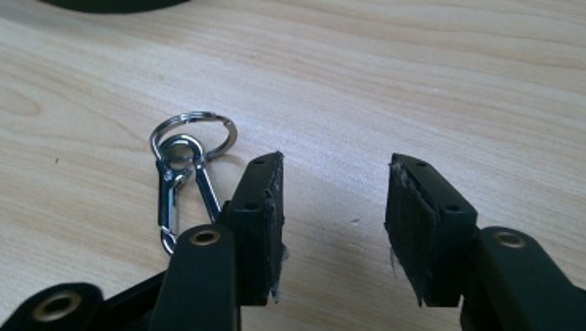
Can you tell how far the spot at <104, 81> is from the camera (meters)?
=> Maybe 0.150 m.
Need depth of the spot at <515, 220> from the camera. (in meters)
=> 0.130 m, roughly.
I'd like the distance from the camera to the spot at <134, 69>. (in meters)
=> The camera is 0.153 m from the spot at <134, 69>.
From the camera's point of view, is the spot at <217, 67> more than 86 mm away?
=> Yes
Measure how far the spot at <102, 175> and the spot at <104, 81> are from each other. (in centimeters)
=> Around 4.3 cm, point to point.
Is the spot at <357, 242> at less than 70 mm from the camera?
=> No
